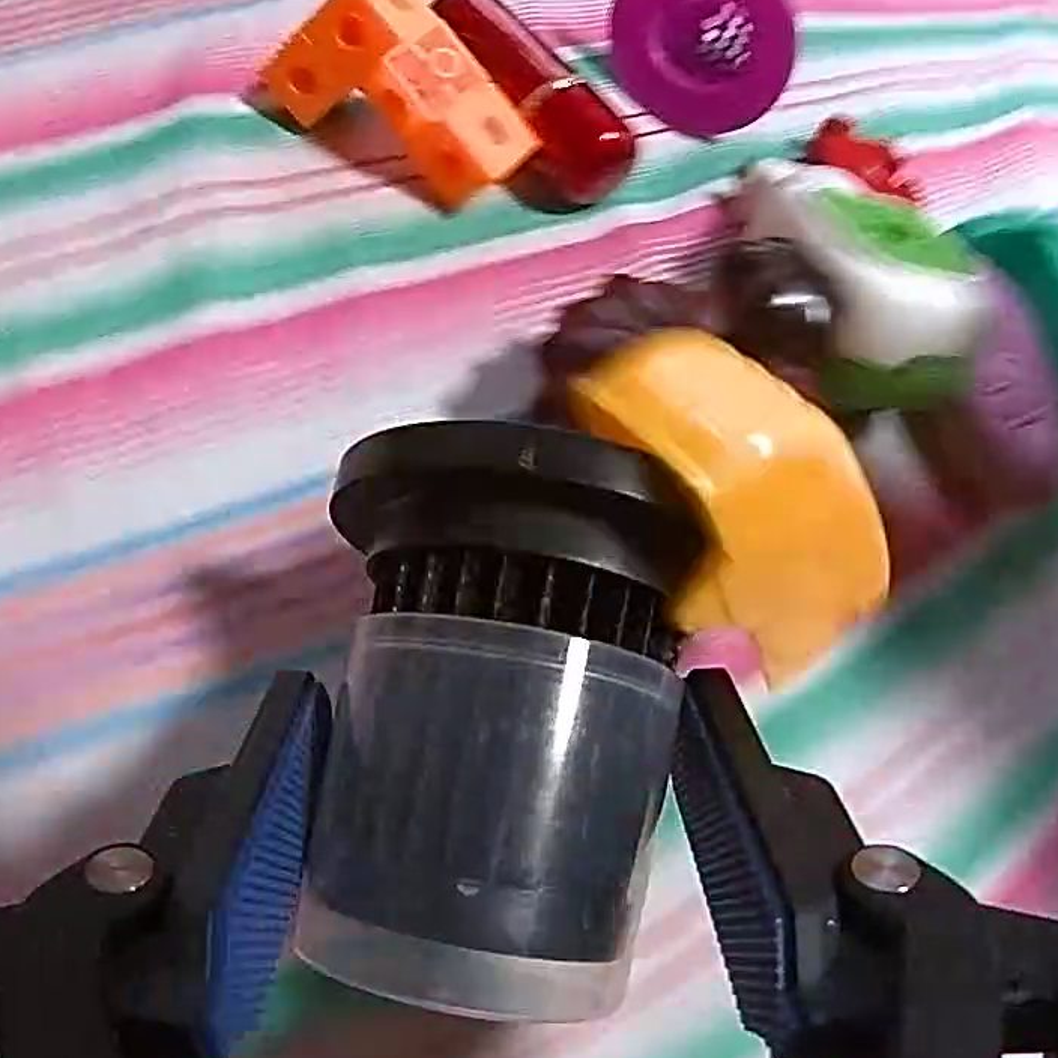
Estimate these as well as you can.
- Can you tell me if the orange block at (447, 111) is narrow enough for a gripper that opens to 37 mm? Format: JSON
- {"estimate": true}
- What displacement of the small vial at (589, 145), in camera-frame left/right, up/down and forward/back, would make it coincide with the orange block at (447, 111)? Report lengths in mm. Positive means left and down and forward. Format: JSON
- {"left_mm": 34, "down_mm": -4, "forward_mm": -14}
